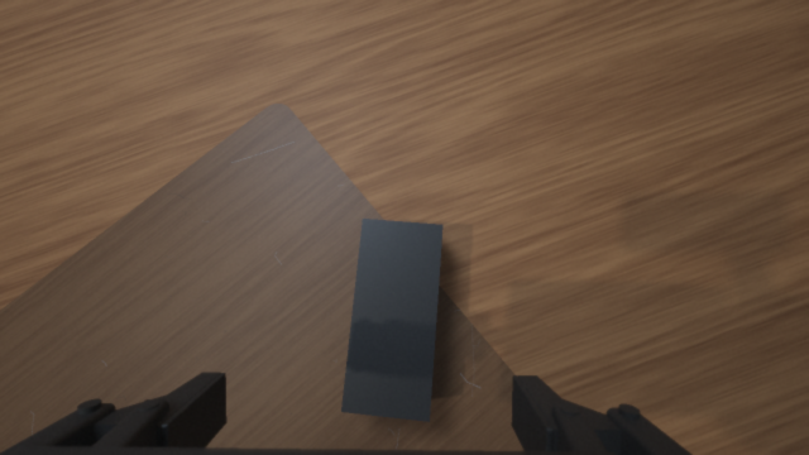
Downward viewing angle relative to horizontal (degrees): 79
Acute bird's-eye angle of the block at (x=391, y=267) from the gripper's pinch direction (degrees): 85
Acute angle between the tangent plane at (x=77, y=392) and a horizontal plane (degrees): 0
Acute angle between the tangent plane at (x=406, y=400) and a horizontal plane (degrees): 0
